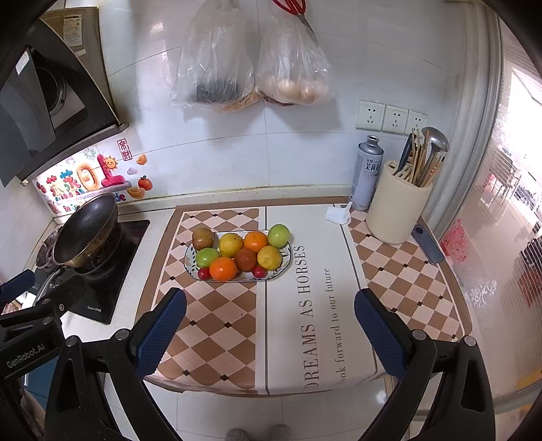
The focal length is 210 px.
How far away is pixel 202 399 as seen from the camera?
82.2 cm

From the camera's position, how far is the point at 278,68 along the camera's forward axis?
0.34 meters

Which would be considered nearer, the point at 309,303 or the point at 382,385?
the point at 309,303

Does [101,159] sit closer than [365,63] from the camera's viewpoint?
No

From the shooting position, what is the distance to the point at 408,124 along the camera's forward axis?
489mm

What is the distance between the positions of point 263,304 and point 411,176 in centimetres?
46.0

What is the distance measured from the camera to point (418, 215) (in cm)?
46.7

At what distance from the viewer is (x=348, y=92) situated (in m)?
0.45

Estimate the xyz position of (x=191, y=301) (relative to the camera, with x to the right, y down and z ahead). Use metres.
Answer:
(-0.186, 0.170, 0.460)

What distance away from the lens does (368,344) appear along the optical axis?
359 millimetres

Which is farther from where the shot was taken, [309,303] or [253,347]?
[309,303]

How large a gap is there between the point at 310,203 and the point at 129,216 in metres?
0.69

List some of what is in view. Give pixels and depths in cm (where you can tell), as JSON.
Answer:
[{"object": "brownish fruit", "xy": [202, 238], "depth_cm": 51.0}, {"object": "black wok", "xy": [86, 231]}, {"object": "patterned oval plate", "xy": [283, 263], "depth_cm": 50.0}, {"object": "crumpled tissue", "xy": [338, 214], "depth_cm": 62.3}, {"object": "knife", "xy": [427, 245], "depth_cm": 51.5}, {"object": "spray can", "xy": [366, 173], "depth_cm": 54.8}]

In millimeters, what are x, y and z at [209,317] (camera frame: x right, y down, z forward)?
(-134, 196, 429)

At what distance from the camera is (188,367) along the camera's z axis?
0.34 m

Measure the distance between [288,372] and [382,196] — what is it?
1.549 ft

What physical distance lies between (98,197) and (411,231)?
1043mm

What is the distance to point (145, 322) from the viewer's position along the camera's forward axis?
0.08 meters
